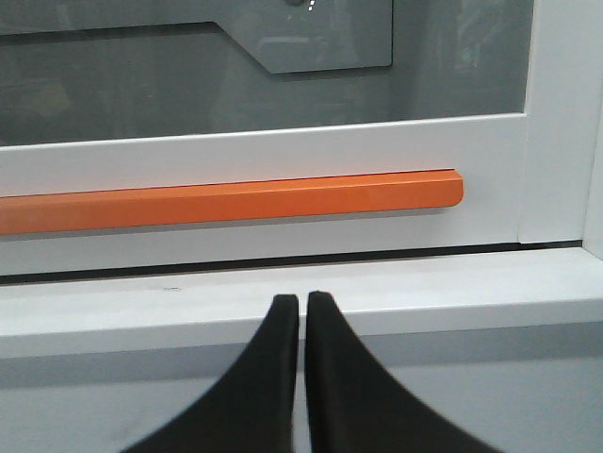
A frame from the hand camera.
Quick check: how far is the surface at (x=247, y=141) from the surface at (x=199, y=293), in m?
0.121 m.
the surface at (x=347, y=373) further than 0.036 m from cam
Yes.
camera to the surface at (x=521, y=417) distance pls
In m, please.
0.331 m.
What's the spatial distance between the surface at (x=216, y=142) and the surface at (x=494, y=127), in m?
0.210 m.
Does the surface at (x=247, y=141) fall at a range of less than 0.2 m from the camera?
No.
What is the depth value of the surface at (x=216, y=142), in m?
0.355 m.
